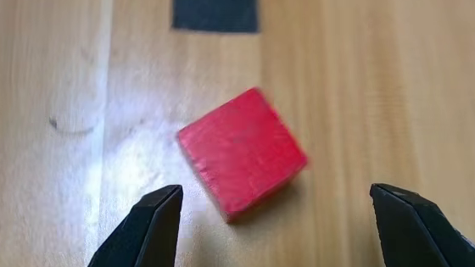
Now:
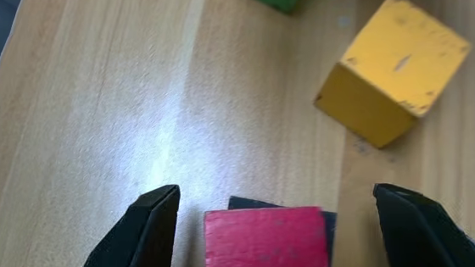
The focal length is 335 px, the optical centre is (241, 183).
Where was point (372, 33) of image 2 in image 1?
out of view
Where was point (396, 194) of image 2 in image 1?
on the gripper
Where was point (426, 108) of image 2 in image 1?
out of view
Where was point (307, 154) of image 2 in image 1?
out of view
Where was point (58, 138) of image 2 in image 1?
out of view
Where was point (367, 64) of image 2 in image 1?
out of view
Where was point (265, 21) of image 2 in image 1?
out of view
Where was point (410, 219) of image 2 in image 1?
on the gripper
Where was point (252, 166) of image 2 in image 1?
out of view
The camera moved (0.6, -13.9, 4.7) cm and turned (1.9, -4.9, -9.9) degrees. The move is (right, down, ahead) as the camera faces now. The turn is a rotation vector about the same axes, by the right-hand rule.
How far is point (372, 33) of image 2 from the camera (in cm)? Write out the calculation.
Match in image 1: out of view, so can't triangulate
Depth by eye ≈ 12.7 cm
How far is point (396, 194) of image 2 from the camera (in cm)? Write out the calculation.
Match in image 1: it moves with the camera, so can't triangulate
Depth by eye ≈ 10.7 cm
